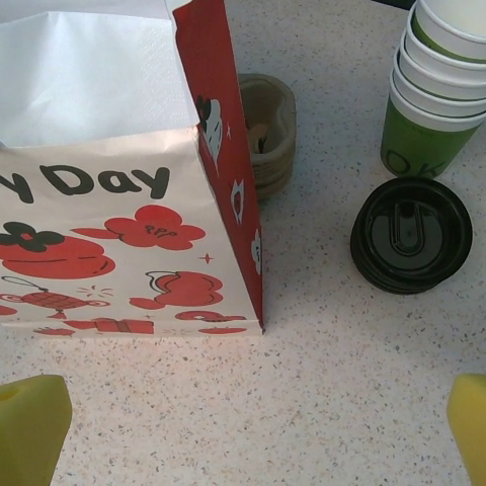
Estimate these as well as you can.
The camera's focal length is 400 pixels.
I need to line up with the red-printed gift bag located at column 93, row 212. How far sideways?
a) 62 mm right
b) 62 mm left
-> b)
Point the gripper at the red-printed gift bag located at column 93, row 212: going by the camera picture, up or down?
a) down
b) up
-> b)
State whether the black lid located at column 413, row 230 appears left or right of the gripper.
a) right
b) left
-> a)
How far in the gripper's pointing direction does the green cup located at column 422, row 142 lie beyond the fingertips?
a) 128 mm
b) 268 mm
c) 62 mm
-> b)
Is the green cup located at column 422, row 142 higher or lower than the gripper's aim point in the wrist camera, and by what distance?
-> 5 mm up.
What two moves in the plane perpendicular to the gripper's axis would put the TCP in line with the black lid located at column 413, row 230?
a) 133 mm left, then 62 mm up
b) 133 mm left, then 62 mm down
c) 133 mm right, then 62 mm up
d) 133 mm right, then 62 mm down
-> d)
